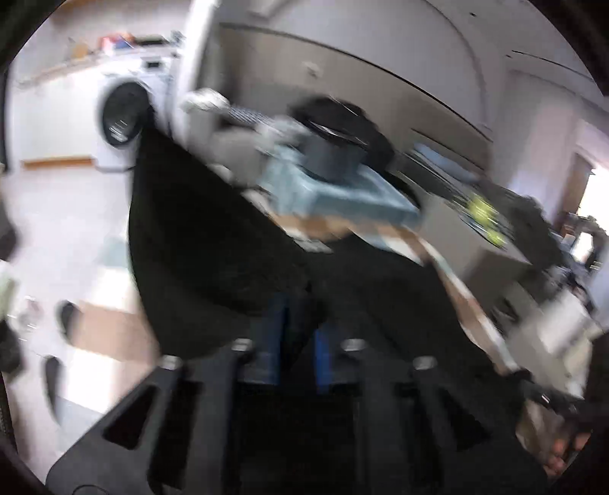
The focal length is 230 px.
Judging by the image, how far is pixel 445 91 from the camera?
183.5 cm

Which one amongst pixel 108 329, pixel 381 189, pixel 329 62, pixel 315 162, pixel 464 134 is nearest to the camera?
pixel 108 329

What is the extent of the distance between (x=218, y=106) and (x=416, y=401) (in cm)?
151.8

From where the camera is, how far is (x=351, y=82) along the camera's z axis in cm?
172.0

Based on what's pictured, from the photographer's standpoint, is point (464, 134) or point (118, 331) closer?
point (118, 331)

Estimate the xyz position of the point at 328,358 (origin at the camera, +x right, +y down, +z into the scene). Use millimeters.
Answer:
(12, 39, 74)

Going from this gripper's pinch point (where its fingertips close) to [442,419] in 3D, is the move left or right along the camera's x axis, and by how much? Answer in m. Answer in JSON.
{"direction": "right", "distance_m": 0.042}

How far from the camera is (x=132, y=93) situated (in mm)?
1053

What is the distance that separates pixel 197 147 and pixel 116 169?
804mm

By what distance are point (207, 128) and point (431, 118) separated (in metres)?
2.326

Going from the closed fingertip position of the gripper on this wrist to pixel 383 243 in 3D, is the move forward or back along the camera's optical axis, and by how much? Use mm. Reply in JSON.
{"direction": "forward", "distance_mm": 431}

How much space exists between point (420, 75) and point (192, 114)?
7.464ft

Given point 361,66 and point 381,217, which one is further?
point 361,66

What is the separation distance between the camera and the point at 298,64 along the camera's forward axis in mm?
1588

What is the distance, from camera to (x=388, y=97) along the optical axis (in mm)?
1833

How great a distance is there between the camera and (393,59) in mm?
1609

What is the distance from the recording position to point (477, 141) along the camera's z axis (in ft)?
7.288

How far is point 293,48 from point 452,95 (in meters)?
1.931

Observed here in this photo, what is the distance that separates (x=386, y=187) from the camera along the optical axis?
1168mm

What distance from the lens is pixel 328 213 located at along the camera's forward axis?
0.848m

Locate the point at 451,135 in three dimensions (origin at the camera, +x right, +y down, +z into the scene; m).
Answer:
(1.928, -1.338, 2.147)

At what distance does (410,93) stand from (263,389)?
2673 millimetres

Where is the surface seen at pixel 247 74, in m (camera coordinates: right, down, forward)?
(-0.399, -1.450, 1.579)

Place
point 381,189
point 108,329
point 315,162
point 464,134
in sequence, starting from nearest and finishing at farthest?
point 108,329
point 315,162
point 381,189
point 464,134

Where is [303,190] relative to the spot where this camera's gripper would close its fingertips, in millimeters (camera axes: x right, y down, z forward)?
(35, -236, 723)

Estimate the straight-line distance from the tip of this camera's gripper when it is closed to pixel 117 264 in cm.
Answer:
30.2

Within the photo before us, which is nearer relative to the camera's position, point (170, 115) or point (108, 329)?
point (108, 329)
